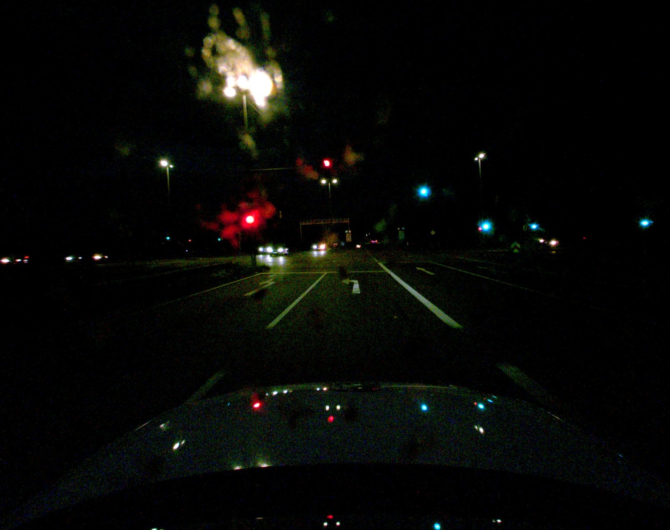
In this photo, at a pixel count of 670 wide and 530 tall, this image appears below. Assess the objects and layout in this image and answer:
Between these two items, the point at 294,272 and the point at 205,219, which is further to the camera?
the point at 205,219

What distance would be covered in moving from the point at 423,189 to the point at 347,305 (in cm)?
2259

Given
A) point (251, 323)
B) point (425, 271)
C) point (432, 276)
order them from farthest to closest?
point (425, 271) > point (432, 276) > point (251, 323)

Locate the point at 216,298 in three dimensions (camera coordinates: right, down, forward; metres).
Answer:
(-3.53, 0.99, 10.93)

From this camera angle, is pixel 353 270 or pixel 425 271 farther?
pixel 353 270

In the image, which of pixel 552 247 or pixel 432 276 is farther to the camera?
pixel 552 247

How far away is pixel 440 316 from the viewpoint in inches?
297

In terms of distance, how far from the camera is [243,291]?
12.5 meters

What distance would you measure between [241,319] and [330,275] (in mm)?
10282

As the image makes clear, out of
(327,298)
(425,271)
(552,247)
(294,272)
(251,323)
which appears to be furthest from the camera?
(552,247)

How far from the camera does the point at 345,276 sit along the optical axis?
17373 millimetres

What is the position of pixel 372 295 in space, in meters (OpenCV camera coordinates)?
(1.13, 0.90, 10.84)

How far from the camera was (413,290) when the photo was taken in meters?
11.7

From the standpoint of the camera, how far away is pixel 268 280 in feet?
52.5

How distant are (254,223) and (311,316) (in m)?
16.1

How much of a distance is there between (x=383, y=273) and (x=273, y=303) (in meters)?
9.33

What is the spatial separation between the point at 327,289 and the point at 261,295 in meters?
2.34

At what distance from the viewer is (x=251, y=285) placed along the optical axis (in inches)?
571

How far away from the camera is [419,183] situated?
95.7 feet

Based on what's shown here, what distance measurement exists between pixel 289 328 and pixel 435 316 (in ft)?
10.0

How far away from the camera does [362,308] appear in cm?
873

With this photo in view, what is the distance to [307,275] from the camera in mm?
18051

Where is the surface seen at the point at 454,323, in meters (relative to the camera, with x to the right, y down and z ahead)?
(2.25, 1.09, 6.75)
